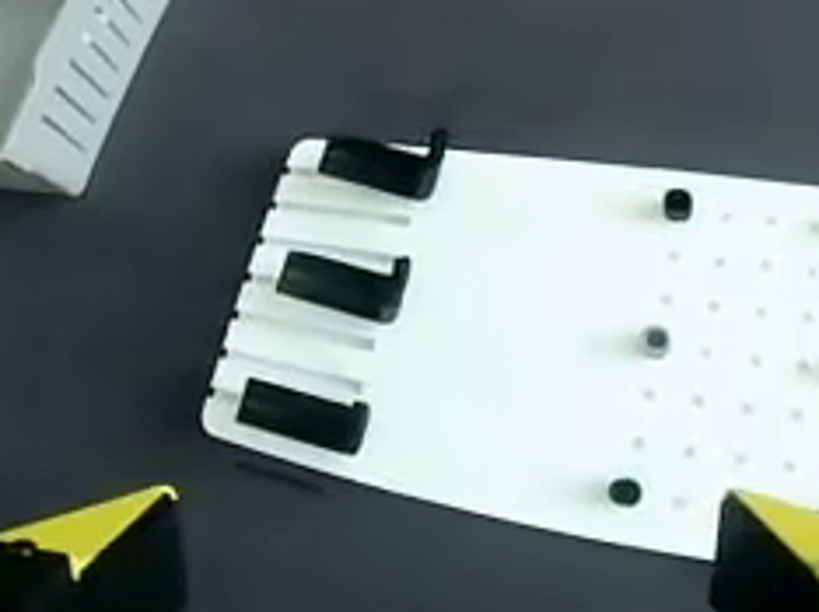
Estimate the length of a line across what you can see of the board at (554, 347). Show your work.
Physical span: about 15.8 cm
Edge pixels: (534, 525), (576, 163)
Span in the image = sqrt((576 - 534)^2 + (525 - 163)^2) = 364 px
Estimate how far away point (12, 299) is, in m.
0.409
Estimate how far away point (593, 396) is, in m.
0.289
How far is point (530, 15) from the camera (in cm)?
38.0
